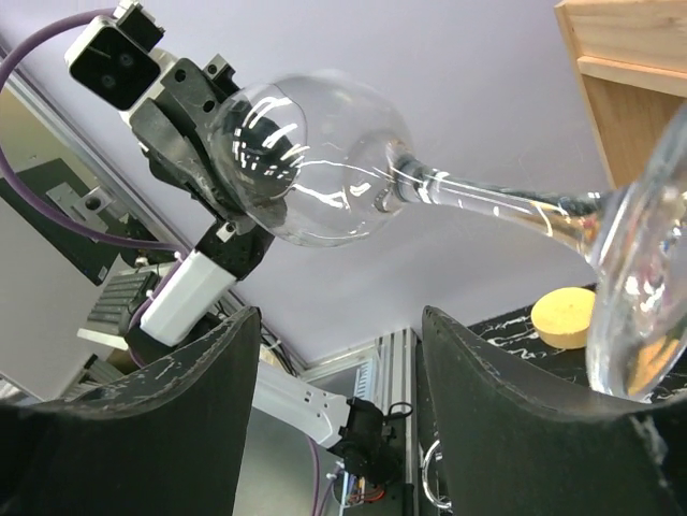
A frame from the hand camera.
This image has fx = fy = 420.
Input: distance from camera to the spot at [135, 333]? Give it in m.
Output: Around 0.50 m.
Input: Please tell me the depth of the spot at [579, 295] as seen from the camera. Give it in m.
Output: Around 0.68 m.
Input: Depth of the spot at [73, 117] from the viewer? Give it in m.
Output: Around 0.72 m.
